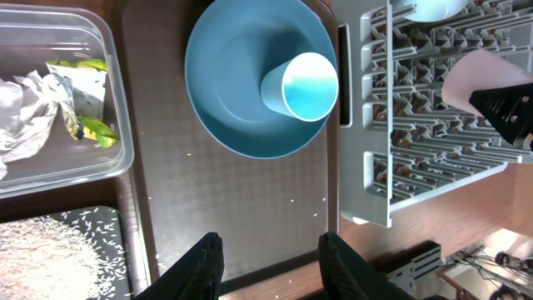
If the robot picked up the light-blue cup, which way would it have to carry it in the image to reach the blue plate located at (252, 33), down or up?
Up
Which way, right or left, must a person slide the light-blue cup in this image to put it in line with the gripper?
Left
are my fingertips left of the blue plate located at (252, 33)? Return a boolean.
False
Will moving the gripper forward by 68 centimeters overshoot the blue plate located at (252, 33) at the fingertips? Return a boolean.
True
